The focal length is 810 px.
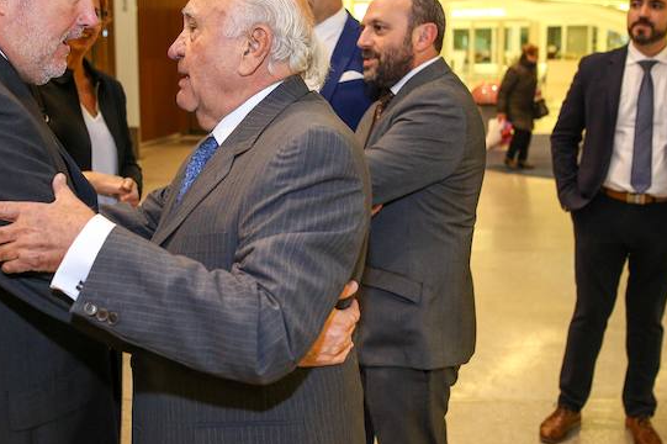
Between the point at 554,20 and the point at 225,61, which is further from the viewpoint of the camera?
the point at 554,20

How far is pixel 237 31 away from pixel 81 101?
193 centimetres

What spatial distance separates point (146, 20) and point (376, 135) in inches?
478

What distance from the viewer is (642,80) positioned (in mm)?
3471

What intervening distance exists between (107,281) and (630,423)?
9.90ft

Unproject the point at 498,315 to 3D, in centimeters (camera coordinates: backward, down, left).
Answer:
(-517, 58, -104)

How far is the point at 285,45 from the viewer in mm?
1386

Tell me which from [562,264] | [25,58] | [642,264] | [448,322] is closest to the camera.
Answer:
[25,58]

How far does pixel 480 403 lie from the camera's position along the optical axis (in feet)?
12.6

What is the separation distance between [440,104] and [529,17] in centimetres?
2185

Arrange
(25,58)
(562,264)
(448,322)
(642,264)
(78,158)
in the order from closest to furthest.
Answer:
(25,58)
(448,322)
(78,158)
(642,264)
(562,264)

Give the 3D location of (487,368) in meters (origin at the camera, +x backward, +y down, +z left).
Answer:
(-4.31, 0.76, -0.81)

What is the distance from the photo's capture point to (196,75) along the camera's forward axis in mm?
1421

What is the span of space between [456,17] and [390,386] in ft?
78.5

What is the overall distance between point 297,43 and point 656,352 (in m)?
2.72

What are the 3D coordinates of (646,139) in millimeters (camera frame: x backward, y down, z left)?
(-3414, -341, -1297)

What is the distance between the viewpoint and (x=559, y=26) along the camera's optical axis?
23.5 m

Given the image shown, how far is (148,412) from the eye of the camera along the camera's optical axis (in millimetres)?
1378

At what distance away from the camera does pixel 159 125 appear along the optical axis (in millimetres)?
14247

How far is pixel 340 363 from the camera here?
4.49 feet

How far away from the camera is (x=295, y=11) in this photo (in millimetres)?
1387

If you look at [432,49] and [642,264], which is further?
[642,264]

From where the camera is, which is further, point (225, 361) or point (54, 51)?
point (54, 51)
